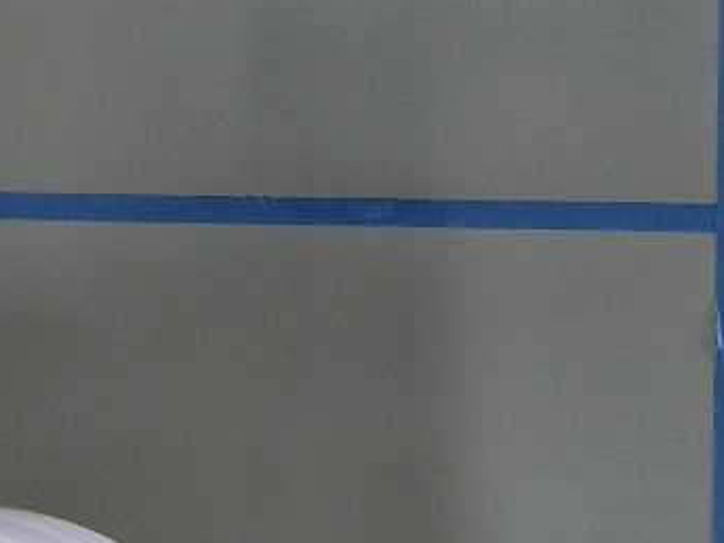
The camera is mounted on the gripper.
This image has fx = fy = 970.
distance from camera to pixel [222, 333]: 0.350 metres.
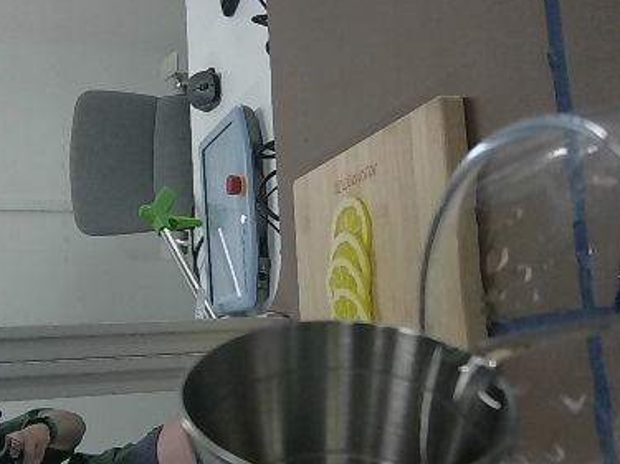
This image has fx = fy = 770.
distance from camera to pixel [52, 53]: 2.662 metres.
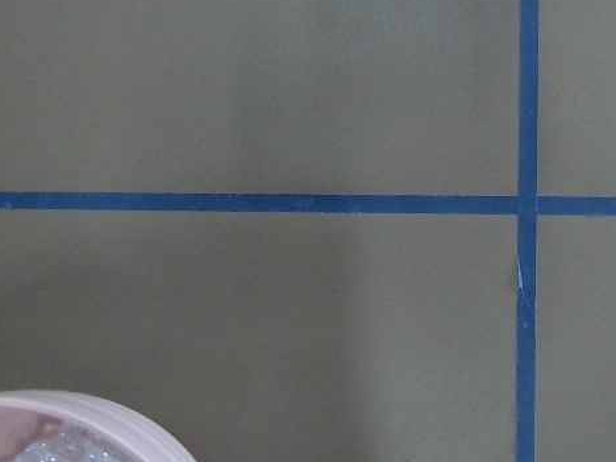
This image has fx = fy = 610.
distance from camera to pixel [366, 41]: 0.329 metres.
